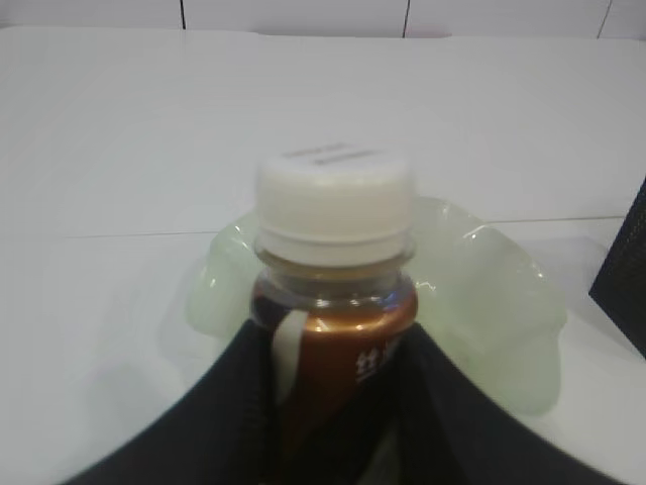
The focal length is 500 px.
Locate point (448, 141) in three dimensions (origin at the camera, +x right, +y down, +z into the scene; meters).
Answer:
(0.146, -0.099, 0.582)

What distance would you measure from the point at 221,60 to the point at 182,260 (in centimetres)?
47.9

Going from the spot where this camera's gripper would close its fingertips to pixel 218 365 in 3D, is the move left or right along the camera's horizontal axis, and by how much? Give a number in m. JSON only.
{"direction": "left", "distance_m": 0.022}

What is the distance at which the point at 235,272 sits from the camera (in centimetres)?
31.9

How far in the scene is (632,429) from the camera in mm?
289

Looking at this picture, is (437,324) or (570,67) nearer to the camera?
(437,324)

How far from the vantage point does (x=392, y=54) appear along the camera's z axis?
84.3 cm

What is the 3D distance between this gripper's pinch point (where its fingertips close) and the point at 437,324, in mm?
236

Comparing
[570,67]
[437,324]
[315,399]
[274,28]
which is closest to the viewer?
[315,399]

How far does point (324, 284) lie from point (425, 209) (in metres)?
0.279

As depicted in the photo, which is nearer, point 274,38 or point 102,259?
point 102,259

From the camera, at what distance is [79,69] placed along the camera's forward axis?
71.0cm

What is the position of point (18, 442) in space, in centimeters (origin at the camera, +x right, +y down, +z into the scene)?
(-16.2, 11.5, 26.6)

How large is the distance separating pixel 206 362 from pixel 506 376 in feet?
0.588

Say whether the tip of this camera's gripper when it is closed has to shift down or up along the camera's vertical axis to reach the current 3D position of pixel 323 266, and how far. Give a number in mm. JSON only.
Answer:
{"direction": "up", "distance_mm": 24}

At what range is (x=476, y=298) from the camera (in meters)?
0.334

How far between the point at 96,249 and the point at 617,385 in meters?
0.382

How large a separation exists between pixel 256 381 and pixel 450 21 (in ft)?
3.172

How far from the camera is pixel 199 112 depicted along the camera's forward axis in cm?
61.4

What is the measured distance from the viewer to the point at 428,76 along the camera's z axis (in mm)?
760

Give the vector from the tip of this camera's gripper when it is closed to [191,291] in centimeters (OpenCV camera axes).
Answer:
(-7.8, 0.6, 16.4)

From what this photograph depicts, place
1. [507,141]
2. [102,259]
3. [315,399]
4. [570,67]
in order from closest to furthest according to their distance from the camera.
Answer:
[315,399], [102,259], [507,141], [570,67]

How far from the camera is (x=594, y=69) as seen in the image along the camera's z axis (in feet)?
2.708

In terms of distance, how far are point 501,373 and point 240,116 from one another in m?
0.439

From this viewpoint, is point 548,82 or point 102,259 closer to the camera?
point 102,259

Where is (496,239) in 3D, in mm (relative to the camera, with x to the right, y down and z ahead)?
(117, 9, 338)

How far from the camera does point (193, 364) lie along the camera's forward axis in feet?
1.020
